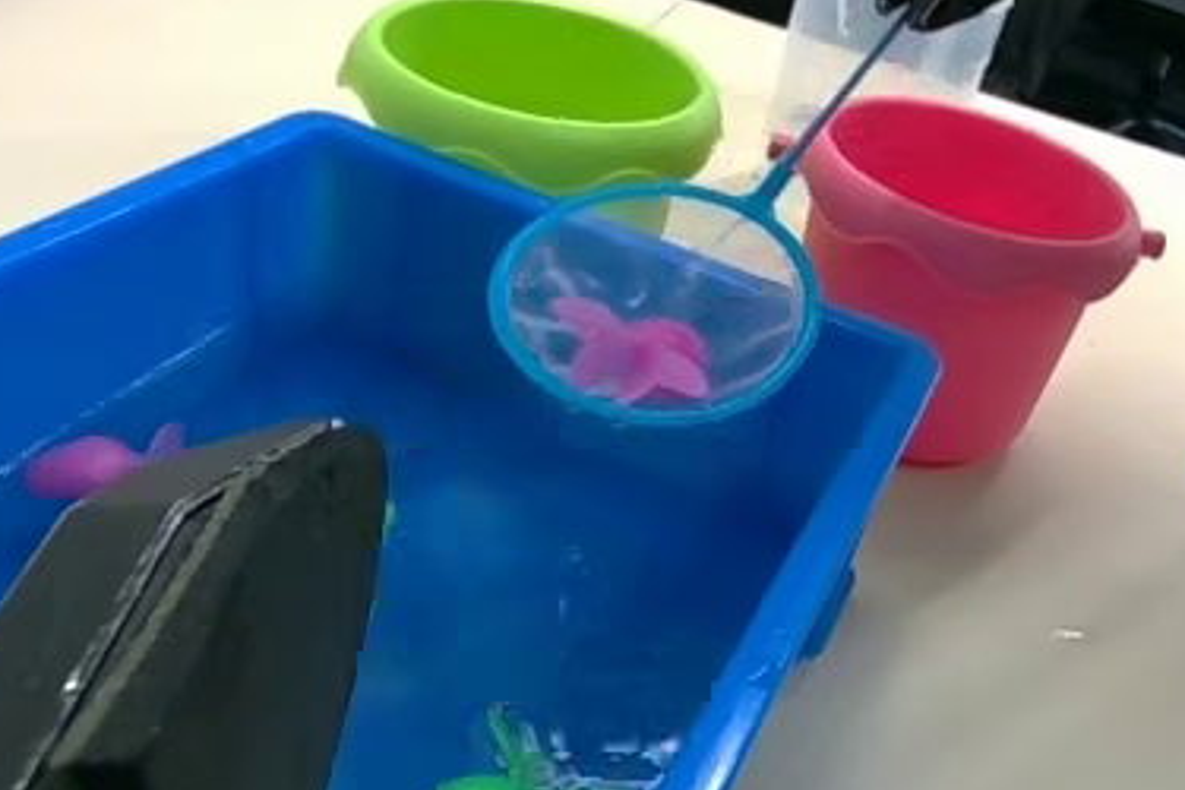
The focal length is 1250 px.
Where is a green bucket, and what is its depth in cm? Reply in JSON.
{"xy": [583, 96], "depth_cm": 44.6}
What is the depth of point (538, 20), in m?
0.44
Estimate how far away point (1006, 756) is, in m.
0.33
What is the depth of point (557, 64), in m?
0.44
